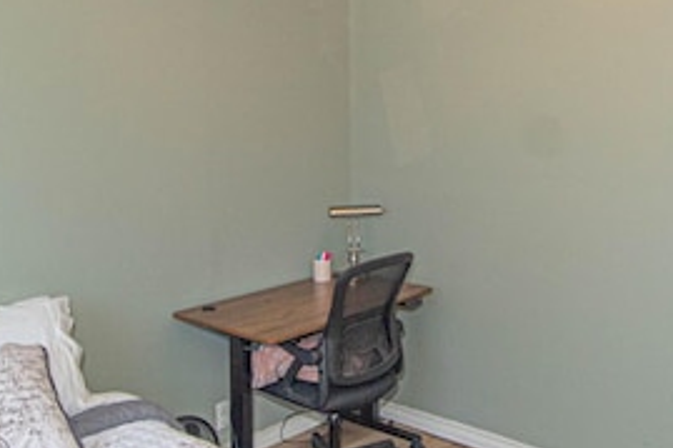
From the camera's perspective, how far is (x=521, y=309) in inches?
134

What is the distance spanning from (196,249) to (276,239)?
1.45 feet

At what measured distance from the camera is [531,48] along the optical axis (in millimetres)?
3234

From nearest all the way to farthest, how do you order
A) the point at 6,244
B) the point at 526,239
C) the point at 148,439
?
1. the point at 148,439
2. the point at 6,244
3. the point at 526,239

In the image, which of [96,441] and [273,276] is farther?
[273,276]

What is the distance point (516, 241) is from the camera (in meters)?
3.40

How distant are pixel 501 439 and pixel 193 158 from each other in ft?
5.93

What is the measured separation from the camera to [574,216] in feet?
10.4

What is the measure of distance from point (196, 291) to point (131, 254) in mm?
354

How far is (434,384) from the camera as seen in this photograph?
3.80 metres

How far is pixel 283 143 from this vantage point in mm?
3690

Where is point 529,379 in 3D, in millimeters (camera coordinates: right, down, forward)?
(838, 671, 3400)

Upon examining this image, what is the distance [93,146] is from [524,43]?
1740mm

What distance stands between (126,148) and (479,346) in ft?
5.68

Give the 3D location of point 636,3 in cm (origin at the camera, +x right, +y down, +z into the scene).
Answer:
(112, -82, 289)

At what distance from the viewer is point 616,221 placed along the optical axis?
304cm

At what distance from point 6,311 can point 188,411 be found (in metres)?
1.00

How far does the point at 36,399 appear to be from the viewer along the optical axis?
223 cm

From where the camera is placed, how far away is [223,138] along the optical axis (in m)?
3.44

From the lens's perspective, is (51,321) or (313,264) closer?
(51,321)

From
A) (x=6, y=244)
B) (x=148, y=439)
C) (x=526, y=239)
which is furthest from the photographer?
(x=526, y=239)

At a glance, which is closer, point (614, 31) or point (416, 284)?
point (614, 31)

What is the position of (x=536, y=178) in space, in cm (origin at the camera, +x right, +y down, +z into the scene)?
(84, -19, 329)
